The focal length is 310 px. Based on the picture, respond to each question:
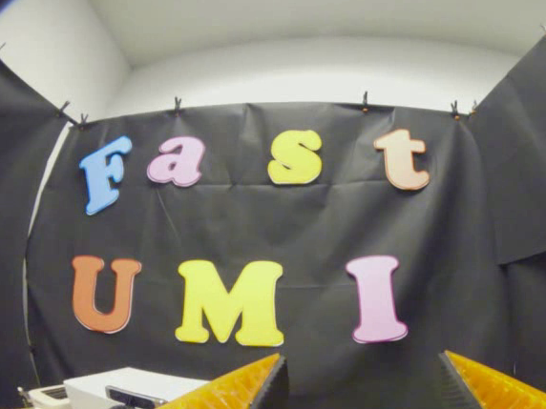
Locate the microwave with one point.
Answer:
[131, 387]

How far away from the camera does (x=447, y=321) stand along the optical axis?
0.74 metres

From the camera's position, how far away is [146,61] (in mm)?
2129

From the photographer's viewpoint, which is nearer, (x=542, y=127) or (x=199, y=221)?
(x=542, y=127)

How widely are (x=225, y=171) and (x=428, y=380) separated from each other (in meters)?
1.08

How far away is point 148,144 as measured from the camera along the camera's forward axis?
4.149ft

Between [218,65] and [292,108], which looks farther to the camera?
[218,65]

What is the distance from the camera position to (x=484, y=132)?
3.095 ft

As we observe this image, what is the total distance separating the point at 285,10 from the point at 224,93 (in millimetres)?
871

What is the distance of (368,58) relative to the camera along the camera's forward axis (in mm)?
1551

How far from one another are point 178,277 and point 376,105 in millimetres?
1077

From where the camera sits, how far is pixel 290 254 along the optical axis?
981 mm

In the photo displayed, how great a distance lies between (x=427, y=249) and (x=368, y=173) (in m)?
0.37

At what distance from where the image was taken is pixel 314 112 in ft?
3.96

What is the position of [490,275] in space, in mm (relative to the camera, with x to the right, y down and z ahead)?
(677, 246, 765)

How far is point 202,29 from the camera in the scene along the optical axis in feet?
6.07

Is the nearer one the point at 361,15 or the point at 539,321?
the point at 539,321

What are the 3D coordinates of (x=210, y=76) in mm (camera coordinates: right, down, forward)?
(-421, -872, 1690)
